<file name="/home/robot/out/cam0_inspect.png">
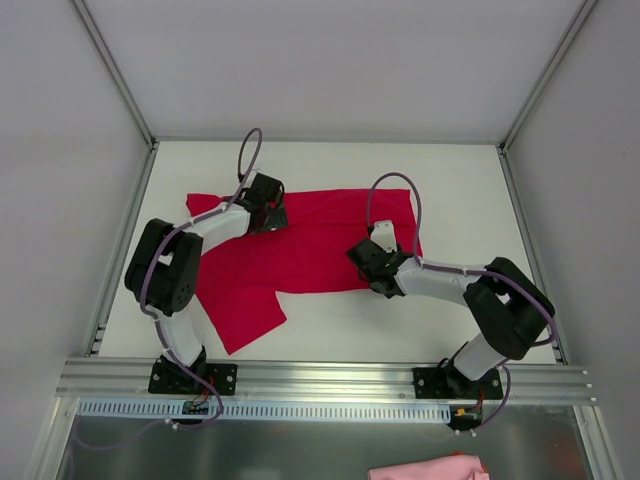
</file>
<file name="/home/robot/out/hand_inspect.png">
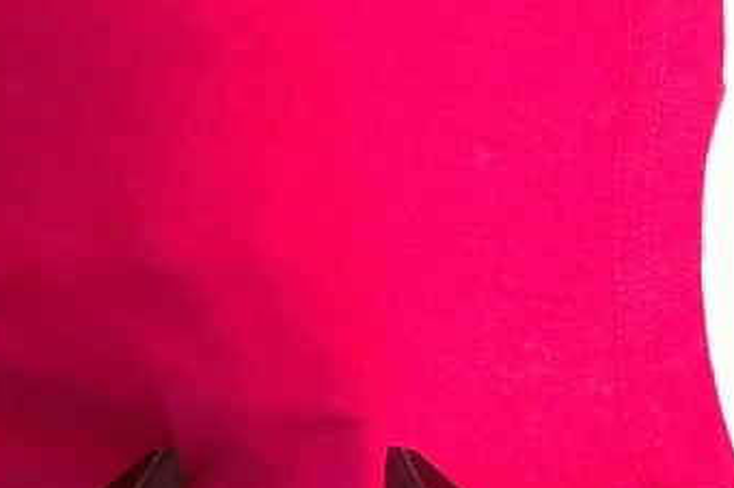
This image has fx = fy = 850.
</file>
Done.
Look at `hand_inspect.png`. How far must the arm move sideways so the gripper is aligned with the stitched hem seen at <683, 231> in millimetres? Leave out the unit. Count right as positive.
86

